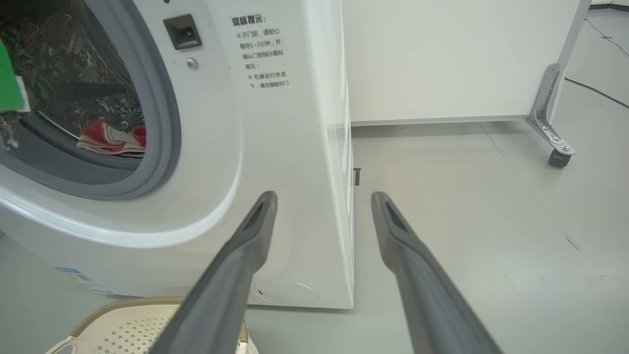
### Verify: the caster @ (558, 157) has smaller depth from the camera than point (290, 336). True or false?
False

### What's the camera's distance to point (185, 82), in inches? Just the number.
7

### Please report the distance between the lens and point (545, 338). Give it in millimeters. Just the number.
359

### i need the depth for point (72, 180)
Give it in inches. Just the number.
11

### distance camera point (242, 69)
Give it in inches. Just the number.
6

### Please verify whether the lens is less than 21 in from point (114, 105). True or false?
True

